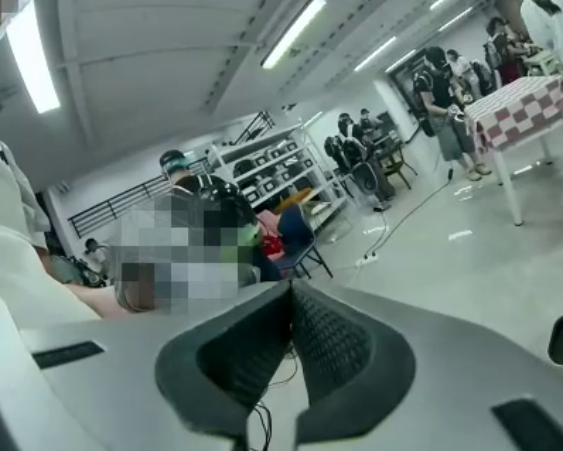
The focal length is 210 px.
**how far past the surface at (399, 226) is the surface at (136, 146), depth-wise
Report lengths in feet. A rough figure will do. Answer in a sentence.**
The surface at (136, 146) is farther by 2 feet.

**how far past the surface at (443, 290) is the surface at (204, 37), depth-wise
Report lengths in feet. A rough figure will do. Answer in a sentence.**
The surface at (204, 37) is farther by 2 feet.

**how far past the surface at (495, 204) is the surface at (197, 81), depth-wise
Report lengths in feet. A rough figure will do. Answer in a sentence.**
The surface at (197, 81) is farther by 4 feet.

**Need depth of the surface at (119, 116) from the camera. Report lengths in feet. A rough figure will do. Answer in a sentence.**
That's 7 feet.

